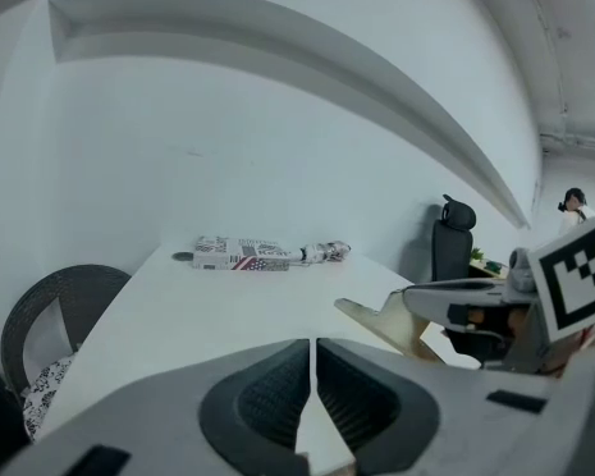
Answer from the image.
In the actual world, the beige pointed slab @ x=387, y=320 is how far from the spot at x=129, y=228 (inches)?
I get 27.6in.
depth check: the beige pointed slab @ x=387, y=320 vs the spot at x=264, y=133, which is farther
Farther: the spot at x=264, y=133
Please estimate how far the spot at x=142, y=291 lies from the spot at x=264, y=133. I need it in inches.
Roughly 21.2in in a straight line.
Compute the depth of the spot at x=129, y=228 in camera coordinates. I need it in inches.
I'd say 19.6in.
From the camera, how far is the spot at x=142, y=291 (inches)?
12.3in from the camera.
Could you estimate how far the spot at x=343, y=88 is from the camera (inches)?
That's 24.0in.
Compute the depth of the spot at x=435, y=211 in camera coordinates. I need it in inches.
Approximately 38.8in.
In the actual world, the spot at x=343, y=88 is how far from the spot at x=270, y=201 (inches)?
I'd say 20.1in.
